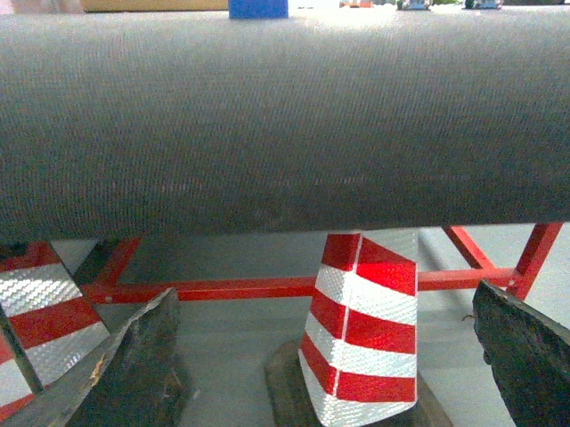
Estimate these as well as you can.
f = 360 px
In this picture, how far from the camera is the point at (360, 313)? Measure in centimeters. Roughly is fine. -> 59
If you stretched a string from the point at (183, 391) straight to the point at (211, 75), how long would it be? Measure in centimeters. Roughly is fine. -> 89
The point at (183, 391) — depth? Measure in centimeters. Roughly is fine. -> 86
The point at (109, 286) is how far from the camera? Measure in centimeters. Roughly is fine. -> 98
